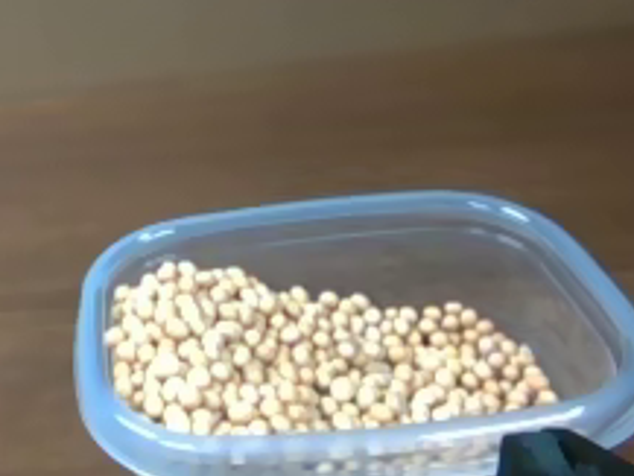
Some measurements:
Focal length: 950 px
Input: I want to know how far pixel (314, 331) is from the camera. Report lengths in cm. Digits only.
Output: 33.1
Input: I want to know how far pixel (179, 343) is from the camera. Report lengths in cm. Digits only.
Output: 29.1
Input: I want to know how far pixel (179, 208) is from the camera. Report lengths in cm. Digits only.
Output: 48.5
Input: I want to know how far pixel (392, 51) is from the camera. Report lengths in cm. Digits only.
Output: 65.2
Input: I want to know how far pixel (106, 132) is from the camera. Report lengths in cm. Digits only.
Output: 55.8
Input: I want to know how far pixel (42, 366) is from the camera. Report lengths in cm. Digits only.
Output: 38.4
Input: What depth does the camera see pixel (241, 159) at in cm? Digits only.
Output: 53.0
